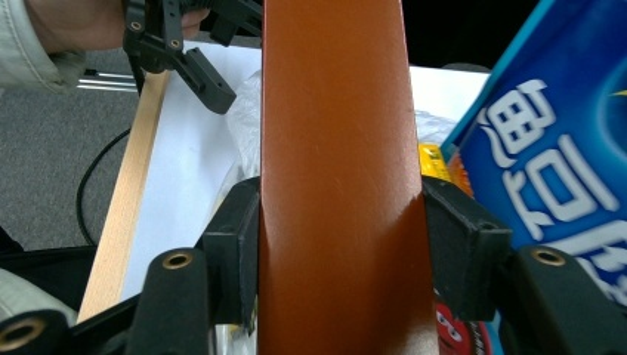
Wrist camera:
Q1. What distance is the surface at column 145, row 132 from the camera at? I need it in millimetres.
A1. The surface at column 145, row 132 sits about 309 mm away.

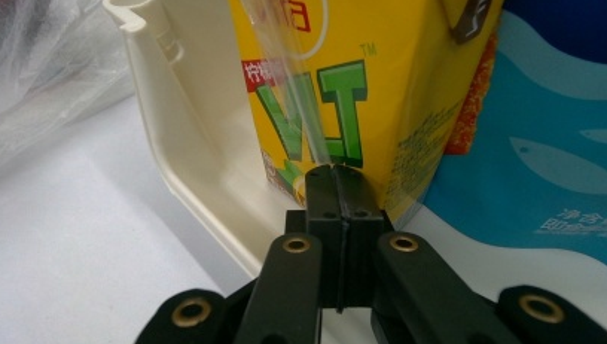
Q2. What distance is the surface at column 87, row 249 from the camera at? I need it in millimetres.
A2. The surface at column 87, row 249 sits about 146 mm away.

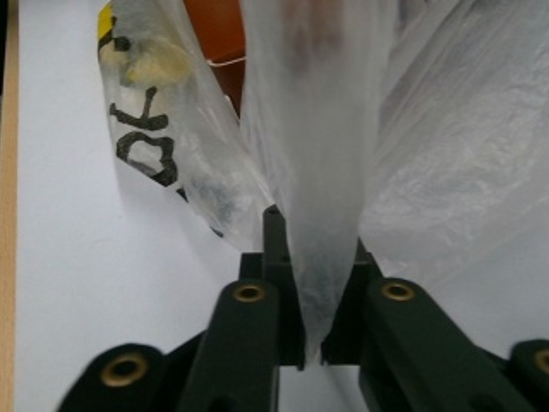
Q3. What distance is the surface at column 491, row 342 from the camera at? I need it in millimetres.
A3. The surface at column 491, row 342 sits about 99 mm away.

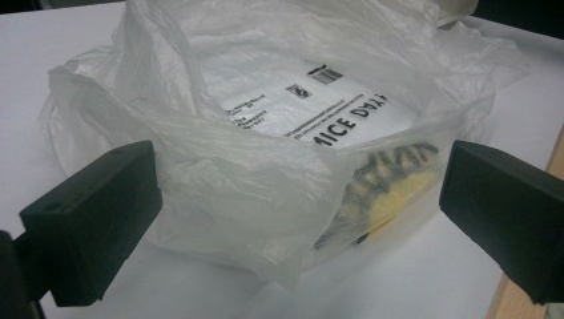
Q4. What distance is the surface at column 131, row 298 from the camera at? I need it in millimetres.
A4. The surface at column 131, row 298 sits about 130 mm away.

